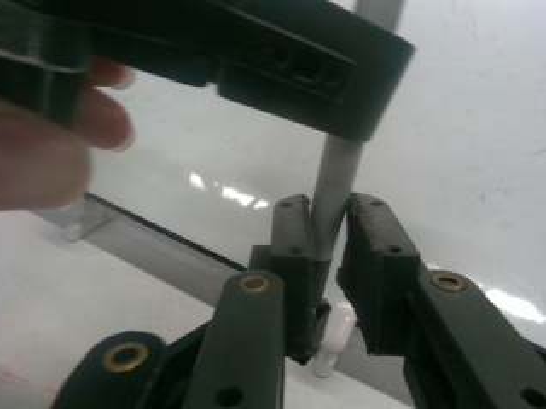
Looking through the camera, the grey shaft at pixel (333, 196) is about 3.4 inches away.
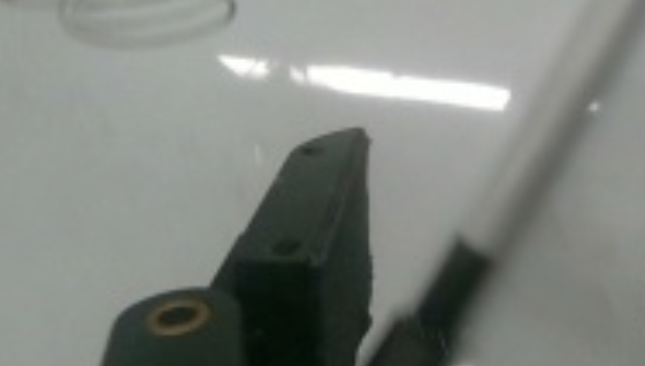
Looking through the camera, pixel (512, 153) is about 6.3 inches away.
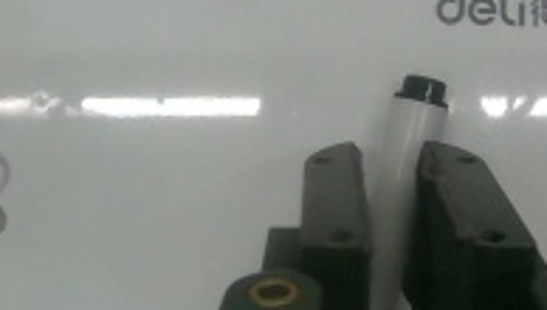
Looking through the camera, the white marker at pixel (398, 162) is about 3.6 inches away.
